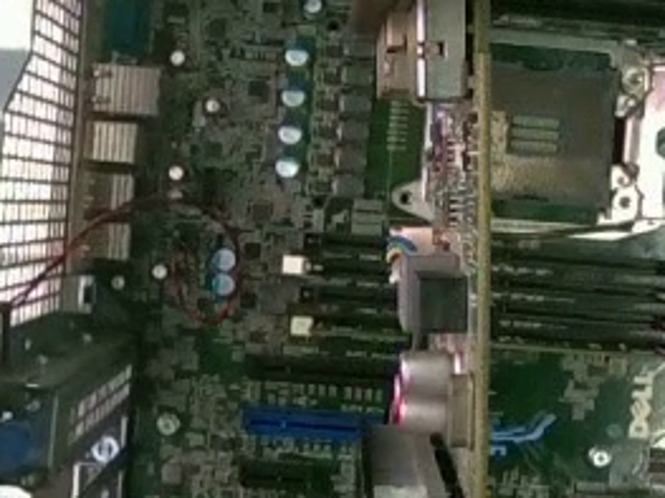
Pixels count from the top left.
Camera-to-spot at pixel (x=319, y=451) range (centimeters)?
About 38.1 centimetres
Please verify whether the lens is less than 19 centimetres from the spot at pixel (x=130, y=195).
No
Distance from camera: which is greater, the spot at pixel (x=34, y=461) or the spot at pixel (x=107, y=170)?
The spot at pixel (x=107, y=170)
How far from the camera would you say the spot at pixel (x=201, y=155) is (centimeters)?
About 37.8 centimetres
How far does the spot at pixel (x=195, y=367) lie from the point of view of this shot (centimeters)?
About 38.2 centimetres
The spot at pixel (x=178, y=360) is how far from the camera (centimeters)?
About 38.2 centimetres
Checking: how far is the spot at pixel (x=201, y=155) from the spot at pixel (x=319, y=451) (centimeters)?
About 12.1 centimetres
